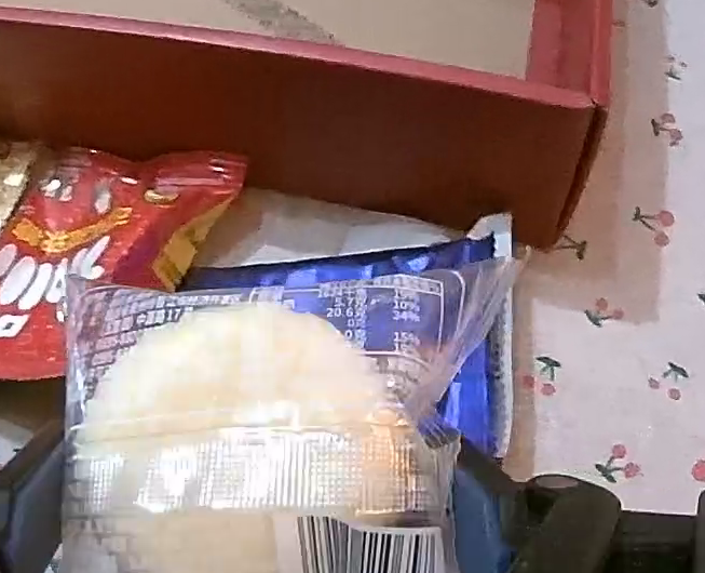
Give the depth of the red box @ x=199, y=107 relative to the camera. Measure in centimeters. 23.0 cm
